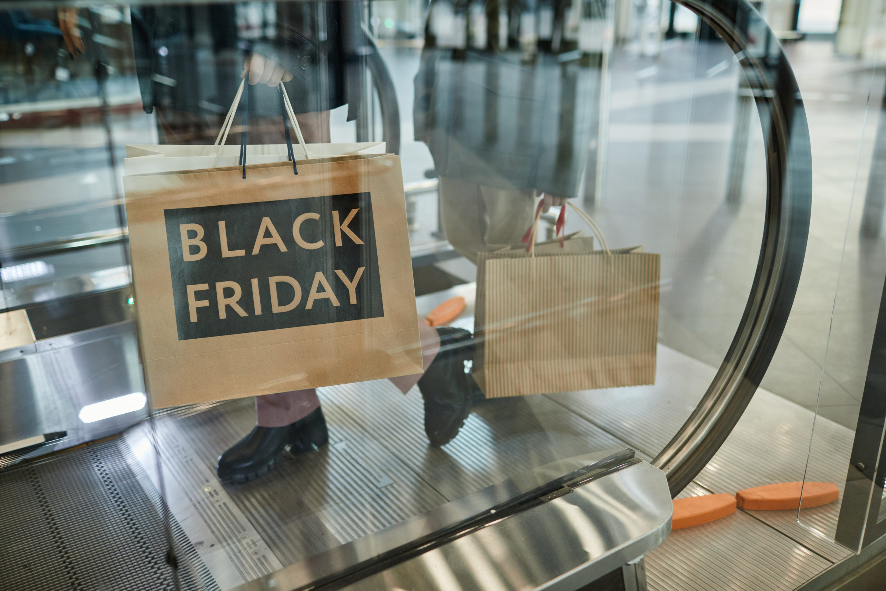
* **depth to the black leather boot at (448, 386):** 1.62m
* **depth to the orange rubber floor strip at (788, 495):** 1.51m
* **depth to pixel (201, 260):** 1.00m
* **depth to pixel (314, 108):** 1.15m
